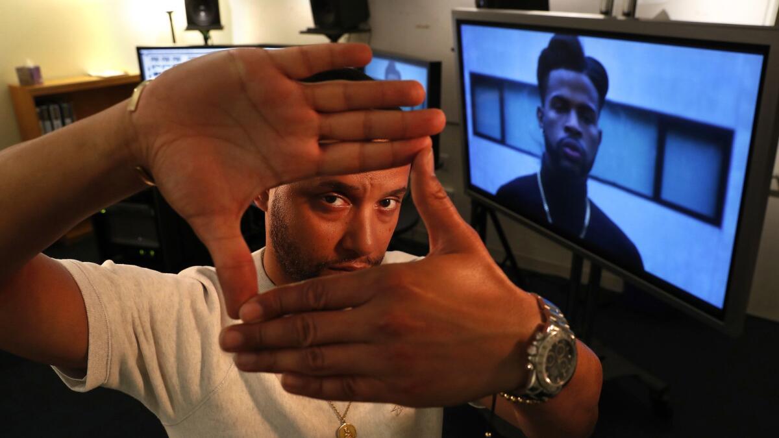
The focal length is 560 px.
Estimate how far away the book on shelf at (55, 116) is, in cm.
380.9
